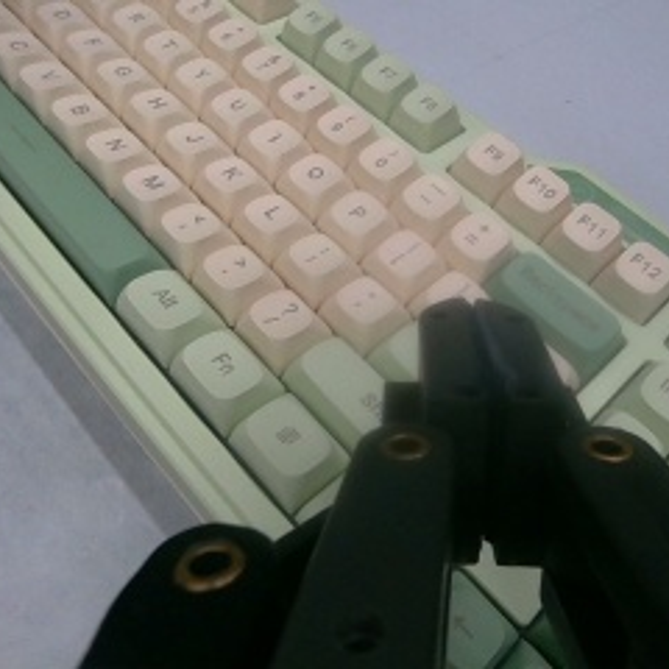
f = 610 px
What's the depth to the key at pixel (282, 444)?
Close to 13.0 cm.
What's the actual width across the key at pixel (282, 444)?
Around 2.2 cm, I'd say.
Looking at this photo, what's the depth of the keyboard at pixel (221, 179)?
I'd say 16.8 cm.
The keyboard at pixel (221, 179) to the key at pixel (282, 444), how far?
Estimated: 8.2 cm.
